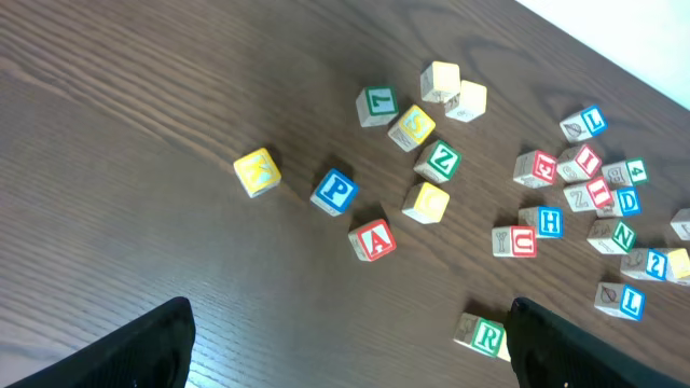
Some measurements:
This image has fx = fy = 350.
(1) In gripper-forward terms, how far away is the blue block at (x=336, y=190) from the tips? In mm, please. Reply in plain English.
Solution: Looks like 211 mm.
(2) sideways offset the blue block at (x=336, y=190) vs gripper
In mm, please. Reply in plain English.
Solution: Roughly 9 mm to the left for the blue block at (x=336, y=190).
